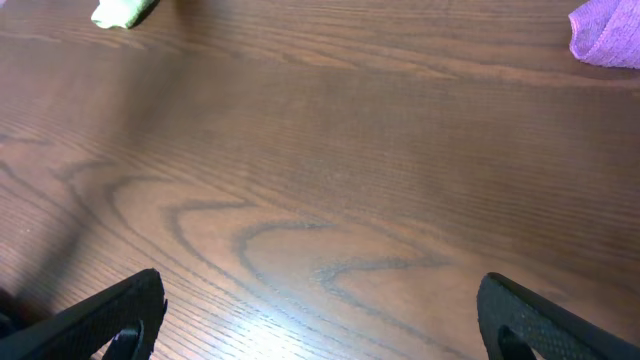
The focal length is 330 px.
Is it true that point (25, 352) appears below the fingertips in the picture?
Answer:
yes
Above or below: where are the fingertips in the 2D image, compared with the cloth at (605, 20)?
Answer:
below
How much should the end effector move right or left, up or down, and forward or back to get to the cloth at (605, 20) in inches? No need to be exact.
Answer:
9 inches right, 3 inches up and 9 inches forward
